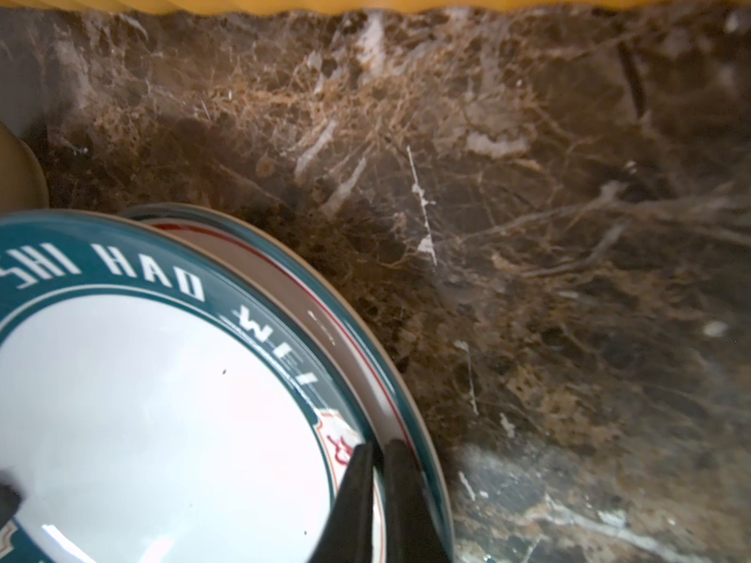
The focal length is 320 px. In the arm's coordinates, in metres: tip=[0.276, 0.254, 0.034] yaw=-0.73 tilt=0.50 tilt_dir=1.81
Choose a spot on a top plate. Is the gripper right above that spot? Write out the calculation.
Top plate: at (140, 393)
Going straight down, the gripper lands at: (376, 459)
Offset right in the image ≈ -0.095 m
Offset up in the image ≈ 0.004 m
Image right, in the arm's axes = (cos(yaw), sin(yaw)) = (cos(-0.73), sin(-0.73)) = (0.745, -0.667)
Image up, in the arm's axes = (-sin(yaw), cos(yaw)) = (0.667, 0.745)
Move = offset right × image right + offset up × image up = -0.095 × (0.745, -0.667) + 0.004 × (0.667, 0.745) = (-0.068, 0.066) m
Goal = tip + move = (0.276, 0.254) + (-0.068, 0.066) = (0.208, 0.320) m
Length of the move = √((-0.068)² + 0.066²) = 0.095 m
Lined up (within 0.02 m)? 0.095 ≥ 0.02, so no
